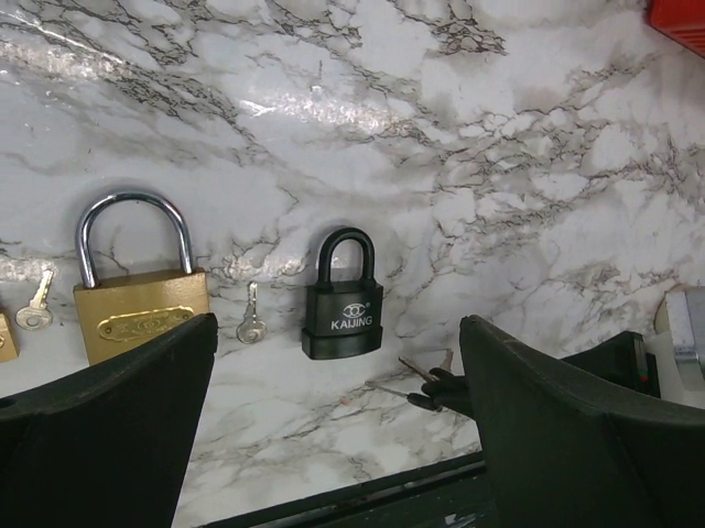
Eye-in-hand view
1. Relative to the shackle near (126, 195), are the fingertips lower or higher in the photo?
The fingertips are lower in the photo.
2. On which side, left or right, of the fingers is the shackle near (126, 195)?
Left, I think.
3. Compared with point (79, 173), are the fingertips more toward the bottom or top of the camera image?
The fingertips are closer to the bottom edge than point (79, 173).
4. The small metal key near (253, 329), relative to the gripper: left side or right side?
Left, I think.
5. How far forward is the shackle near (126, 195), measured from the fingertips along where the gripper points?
Something like 8.9 cm.
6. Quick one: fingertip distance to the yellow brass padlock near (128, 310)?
14.3 cm.
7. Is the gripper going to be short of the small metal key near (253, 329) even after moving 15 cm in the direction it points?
no
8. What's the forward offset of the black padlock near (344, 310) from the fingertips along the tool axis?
Still 8.3 cm.
